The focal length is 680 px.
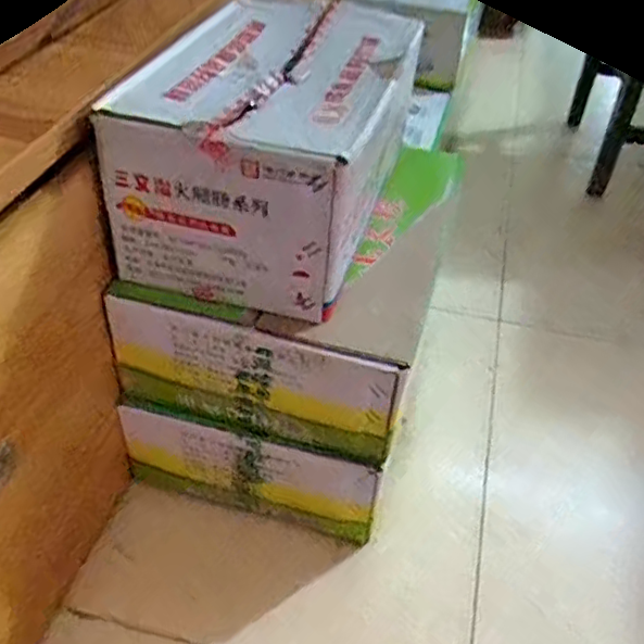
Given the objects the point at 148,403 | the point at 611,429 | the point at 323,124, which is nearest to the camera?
the point at 323,124

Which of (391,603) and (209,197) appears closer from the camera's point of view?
(209,197)

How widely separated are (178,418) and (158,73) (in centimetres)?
34.1

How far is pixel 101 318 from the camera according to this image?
67.3 centimetres

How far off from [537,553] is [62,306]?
0.583m

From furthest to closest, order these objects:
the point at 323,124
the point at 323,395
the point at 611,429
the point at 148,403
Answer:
1. the point at 611,429
2. the point at 148,403
3. the point at 323,395
4. the point at 323,124

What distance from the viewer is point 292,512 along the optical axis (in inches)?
29.85

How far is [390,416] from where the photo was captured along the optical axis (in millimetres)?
621

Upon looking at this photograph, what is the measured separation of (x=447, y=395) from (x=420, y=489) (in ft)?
0.904

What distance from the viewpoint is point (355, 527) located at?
734 millimetres

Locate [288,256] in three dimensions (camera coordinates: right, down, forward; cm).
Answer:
(-2.9, -5.6, 58.8)

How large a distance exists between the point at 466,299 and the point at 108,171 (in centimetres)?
68.0

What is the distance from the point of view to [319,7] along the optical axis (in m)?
0.764

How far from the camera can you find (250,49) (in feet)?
2.293

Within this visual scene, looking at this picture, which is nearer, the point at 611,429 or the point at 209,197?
the point at 209,197

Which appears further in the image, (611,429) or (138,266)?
(611,429)

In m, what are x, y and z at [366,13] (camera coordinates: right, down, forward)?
(0.052, -0.362, 0.812)

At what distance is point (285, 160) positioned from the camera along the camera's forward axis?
527 millimetres

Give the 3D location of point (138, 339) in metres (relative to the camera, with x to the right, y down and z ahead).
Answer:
(-0.178, 0.017, 0.665)

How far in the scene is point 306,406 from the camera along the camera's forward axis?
651 mm

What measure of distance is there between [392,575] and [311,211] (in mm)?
422

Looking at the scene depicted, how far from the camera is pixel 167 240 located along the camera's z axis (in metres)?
0.607

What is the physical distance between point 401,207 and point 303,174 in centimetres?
27.5
